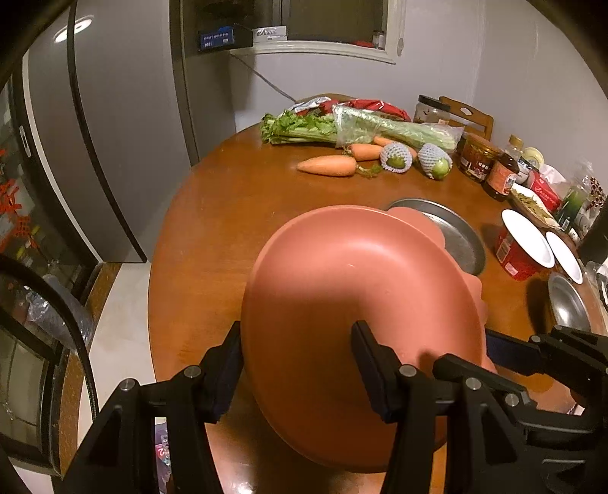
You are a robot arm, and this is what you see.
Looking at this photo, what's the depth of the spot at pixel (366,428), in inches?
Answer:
~3.8 inches
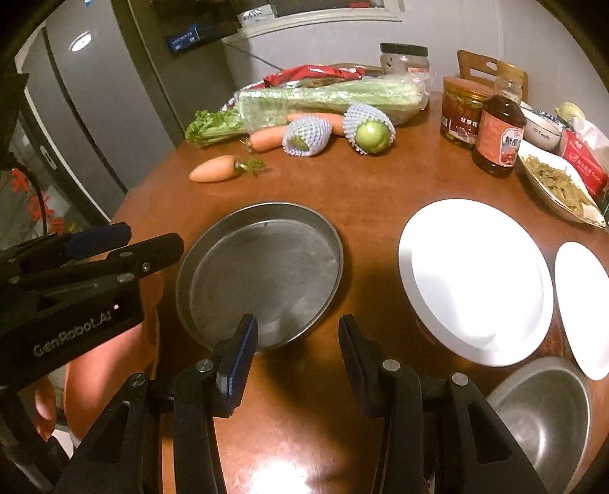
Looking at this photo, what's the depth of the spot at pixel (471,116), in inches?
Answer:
~8.1 inches
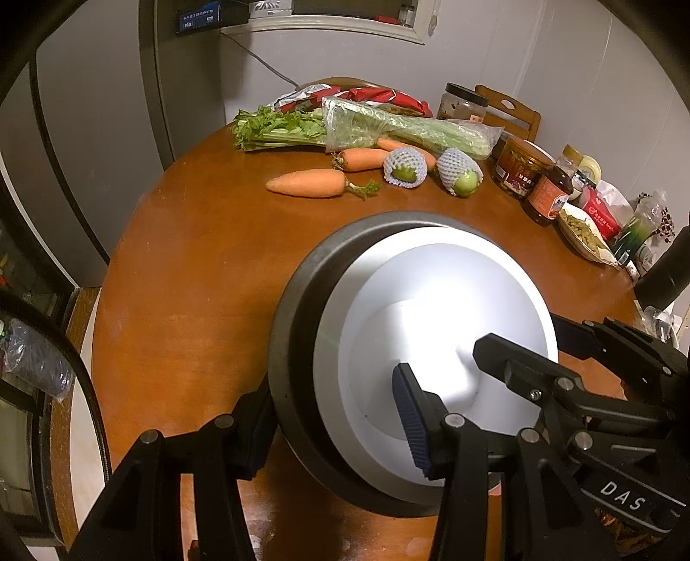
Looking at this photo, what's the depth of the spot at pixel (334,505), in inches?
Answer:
~5.2 inches
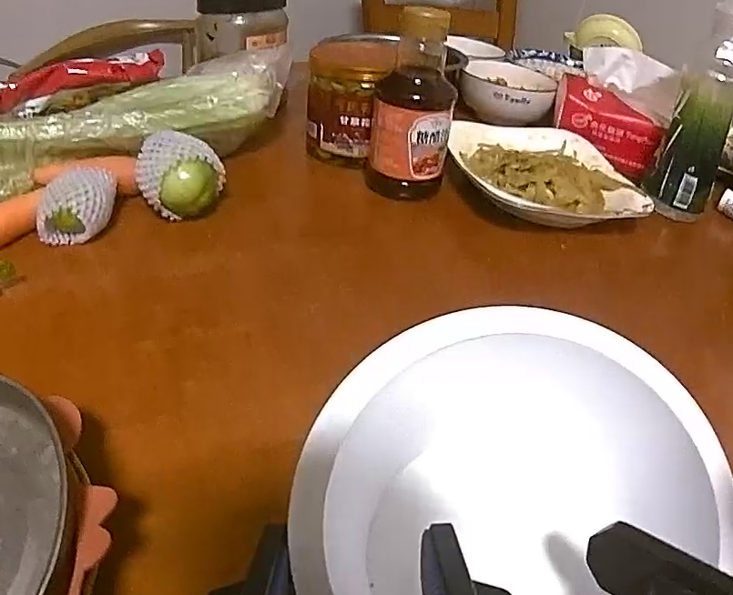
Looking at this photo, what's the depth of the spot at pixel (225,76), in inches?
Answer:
~17.3 inches
